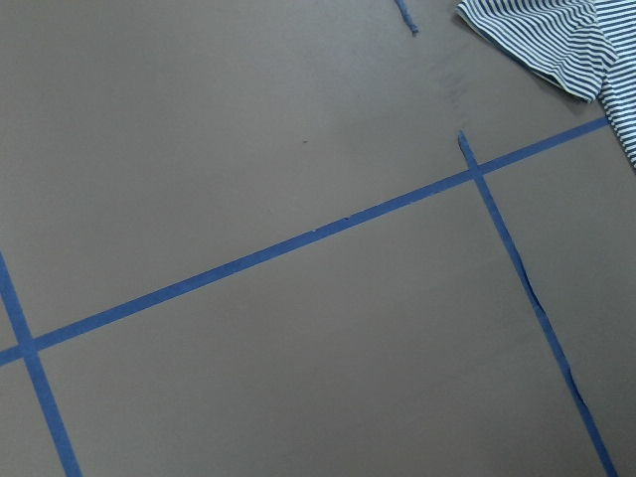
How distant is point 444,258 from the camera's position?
0.419m

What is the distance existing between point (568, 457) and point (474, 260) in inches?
7.72

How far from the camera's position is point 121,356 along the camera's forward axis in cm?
35.4

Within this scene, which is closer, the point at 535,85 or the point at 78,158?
the point at 78,158

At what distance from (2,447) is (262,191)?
27.1cm

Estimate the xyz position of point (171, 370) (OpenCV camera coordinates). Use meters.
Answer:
(-0.114, 0.100, 0.360)

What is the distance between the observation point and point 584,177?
1.518 feet

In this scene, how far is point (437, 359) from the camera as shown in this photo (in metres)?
0.404

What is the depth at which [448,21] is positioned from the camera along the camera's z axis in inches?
18.00

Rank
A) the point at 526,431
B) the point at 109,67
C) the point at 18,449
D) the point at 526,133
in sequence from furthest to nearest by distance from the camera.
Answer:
the point at 526,133
the point at 526,431
the point at 109,67
the point at 18,449

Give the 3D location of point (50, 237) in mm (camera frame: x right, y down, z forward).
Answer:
(-207, -3, 356)

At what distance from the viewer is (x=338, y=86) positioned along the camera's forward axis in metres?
0.423

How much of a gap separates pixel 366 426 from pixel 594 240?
0.287m

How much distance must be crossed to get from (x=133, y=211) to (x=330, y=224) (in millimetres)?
162

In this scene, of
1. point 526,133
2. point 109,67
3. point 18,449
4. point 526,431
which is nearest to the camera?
point 18,449

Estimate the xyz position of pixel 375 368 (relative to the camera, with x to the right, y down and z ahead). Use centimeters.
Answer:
(4.8, 10.8, 39.2)

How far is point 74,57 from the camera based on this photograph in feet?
1.244

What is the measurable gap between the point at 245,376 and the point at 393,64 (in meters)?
0.312

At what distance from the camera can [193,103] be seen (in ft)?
1.292

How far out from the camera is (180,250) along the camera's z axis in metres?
0.374

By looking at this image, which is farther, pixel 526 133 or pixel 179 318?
pixel 526 133

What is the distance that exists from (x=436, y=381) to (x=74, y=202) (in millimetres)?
334

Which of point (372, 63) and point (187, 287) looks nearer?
point (187, 287)
